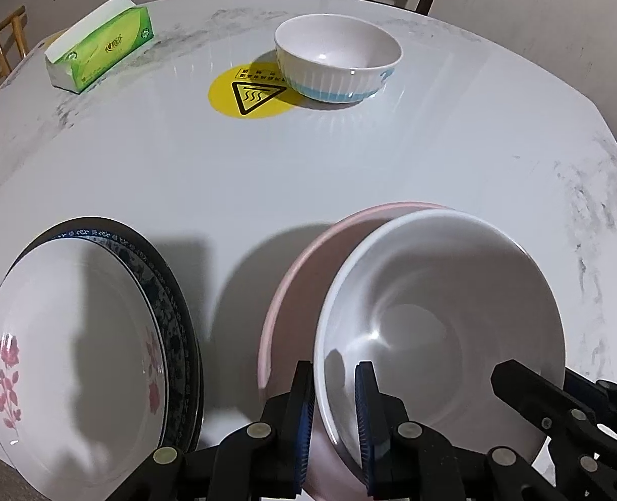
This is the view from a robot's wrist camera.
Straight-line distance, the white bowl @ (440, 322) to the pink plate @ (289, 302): 8 centimetres.
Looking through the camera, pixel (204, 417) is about 16 centimetres away.
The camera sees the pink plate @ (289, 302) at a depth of 12 centimetres.
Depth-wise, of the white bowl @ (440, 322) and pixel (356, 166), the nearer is the white bowl @ (440, 322).
